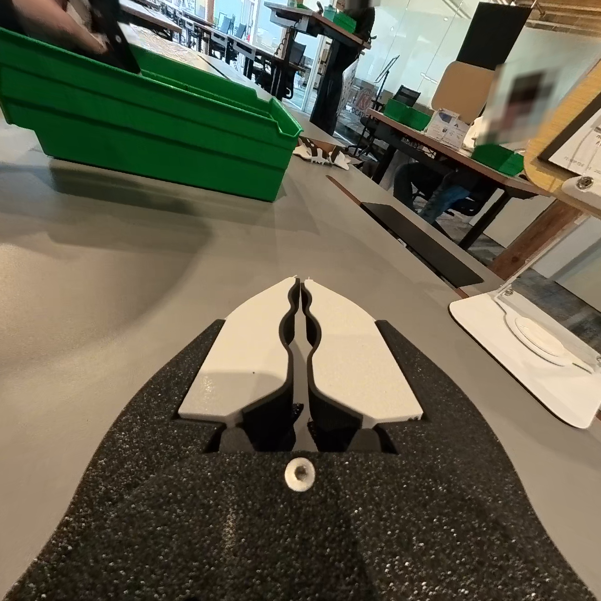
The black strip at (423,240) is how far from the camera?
About 48 cm.

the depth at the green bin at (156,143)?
About 29 cm.

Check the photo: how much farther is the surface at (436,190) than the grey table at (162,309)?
About 168 cm.

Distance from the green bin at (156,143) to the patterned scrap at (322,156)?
About 43 cm.

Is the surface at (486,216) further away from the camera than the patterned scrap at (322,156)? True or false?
True.

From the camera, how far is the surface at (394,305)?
About 30 cm.

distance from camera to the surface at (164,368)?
About 8 cm.

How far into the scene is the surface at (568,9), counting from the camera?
About 304 cm.

